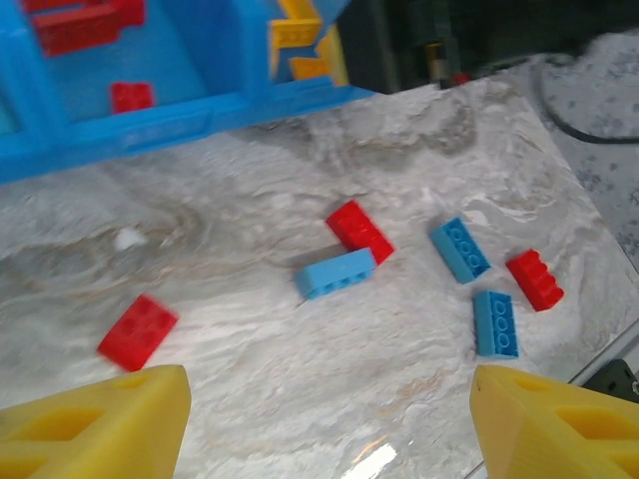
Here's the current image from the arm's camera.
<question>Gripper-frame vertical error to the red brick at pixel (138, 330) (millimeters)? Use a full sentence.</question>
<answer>The up/down move of the end effector in its own frame that lines it up with the red brick at pixel (138, 330) is 97 mm down.</answer>
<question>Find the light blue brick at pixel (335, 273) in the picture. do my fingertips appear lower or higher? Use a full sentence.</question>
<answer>The fingertips are lower in the picture.</answer>
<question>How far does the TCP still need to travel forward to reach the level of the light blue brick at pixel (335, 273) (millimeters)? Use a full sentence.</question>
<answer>In the gripper's forward direction, the gap from the tips to the light blue brick at pixel (335, 273) measures 209 mm.</answer>
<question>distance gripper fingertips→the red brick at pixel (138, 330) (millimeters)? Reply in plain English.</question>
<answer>Distance from the fingertips to the red brick at pixel (138, 330): 214 mm.</answer>
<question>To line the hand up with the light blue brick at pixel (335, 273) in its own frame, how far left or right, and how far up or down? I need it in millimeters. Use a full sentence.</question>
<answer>To line the gripper up with the light blue brick at pixel (335, 273) in its own frame, it should move 6 mm to the right and 92 mm down.</answer>
